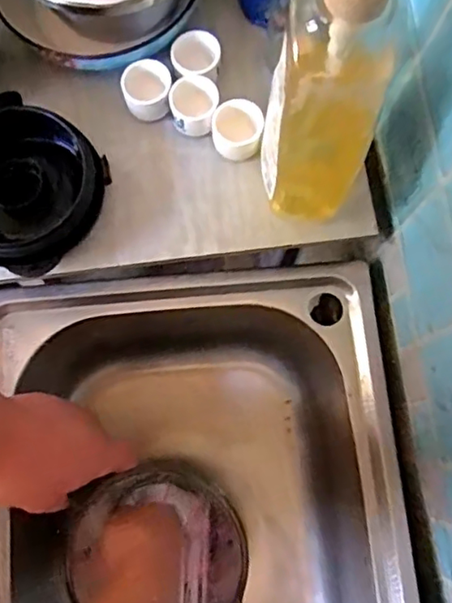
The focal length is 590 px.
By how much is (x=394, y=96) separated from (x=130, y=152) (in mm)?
235

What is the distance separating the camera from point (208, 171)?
0.528 metres

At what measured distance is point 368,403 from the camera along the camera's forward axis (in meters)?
0.556

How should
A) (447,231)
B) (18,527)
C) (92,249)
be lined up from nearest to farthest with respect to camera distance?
(447,231)
(92,249)
(18,527)

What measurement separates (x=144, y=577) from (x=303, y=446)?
12.45 inches

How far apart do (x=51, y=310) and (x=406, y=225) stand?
32.9 centimetres

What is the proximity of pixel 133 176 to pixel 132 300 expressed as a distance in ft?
0.379

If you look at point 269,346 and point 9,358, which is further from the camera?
point 269,346

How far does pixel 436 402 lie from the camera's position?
46.5 centimetres

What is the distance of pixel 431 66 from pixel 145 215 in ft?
0.839

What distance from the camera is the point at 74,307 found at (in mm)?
553

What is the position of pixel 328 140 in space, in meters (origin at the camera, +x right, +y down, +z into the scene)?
(0.077, -0.121, 0.447)

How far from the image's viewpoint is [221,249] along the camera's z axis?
1.714 ft

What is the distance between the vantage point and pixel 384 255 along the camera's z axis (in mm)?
557

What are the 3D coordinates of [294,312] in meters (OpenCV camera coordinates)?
(0.066, 0.010, 0.564)

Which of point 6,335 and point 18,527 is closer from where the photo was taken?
point 6,335

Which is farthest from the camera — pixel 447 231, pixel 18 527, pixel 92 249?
pixel 18 527

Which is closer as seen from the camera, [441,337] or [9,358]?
[441,337]

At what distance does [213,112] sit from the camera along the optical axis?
50.6cm

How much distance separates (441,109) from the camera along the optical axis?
42.1cm

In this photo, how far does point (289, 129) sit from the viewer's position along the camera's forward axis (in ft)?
1.460

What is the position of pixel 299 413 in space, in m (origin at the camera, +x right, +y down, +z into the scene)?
(0.085, 0.131, 0.682)

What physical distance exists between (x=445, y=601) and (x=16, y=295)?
0.465m
